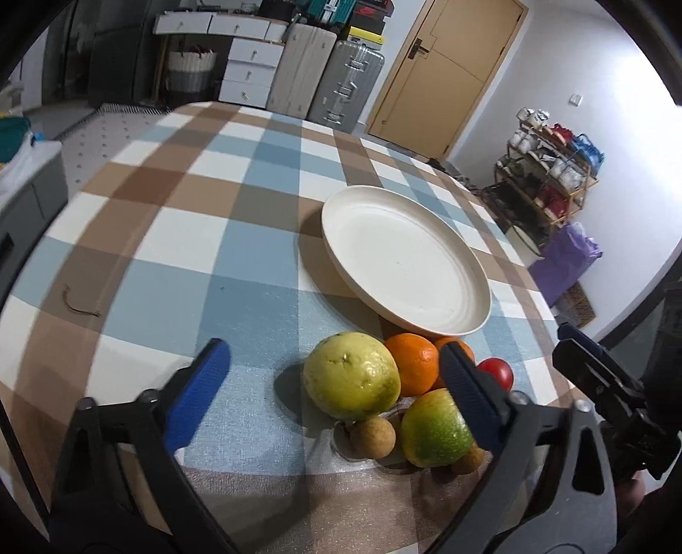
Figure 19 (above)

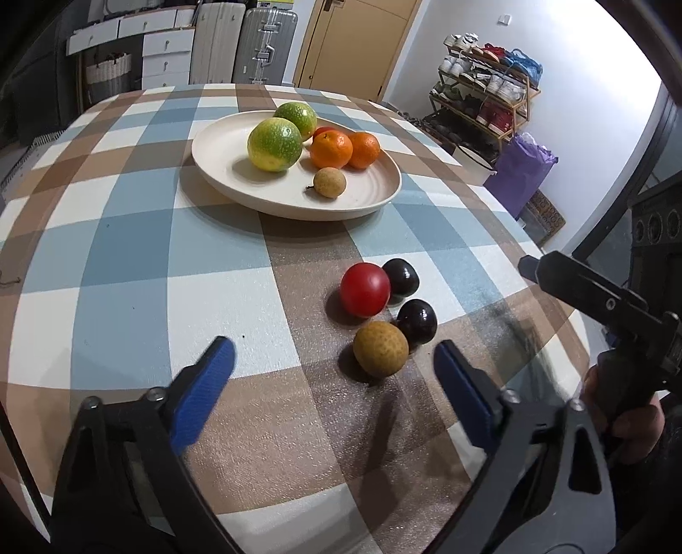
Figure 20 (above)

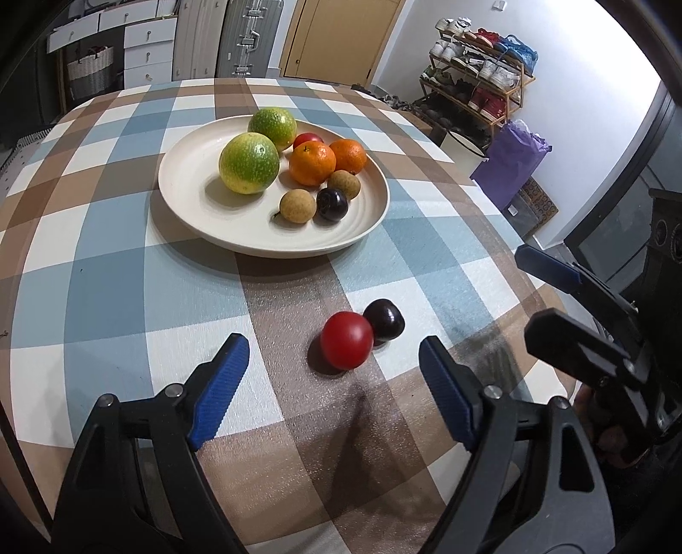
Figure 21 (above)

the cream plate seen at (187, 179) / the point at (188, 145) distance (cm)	4.6
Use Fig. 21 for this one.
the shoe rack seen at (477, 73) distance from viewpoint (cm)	117.7
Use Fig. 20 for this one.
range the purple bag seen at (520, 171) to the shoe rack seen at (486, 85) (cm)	66.4
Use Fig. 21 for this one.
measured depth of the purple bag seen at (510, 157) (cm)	120.5
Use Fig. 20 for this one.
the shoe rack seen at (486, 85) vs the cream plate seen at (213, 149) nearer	cream plate
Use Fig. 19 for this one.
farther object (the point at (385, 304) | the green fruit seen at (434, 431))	point at (385, 304)
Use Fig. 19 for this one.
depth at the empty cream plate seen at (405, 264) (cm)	30.3
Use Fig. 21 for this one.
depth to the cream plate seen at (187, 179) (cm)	22.1
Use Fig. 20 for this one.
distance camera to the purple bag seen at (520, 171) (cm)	121.3
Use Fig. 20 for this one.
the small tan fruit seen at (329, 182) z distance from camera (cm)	23.7
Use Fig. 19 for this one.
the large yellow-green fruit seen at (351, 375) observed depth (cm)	13.7
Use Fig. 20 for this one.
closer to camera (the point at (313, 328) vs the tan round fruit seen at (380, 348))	tan round fruit seen at (380, 348)
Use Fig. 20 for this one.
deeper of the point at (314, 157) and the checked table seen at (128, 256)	point at (314, 157)
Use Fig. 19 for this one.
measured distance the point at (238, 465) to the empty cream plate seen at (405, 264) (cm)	26.5
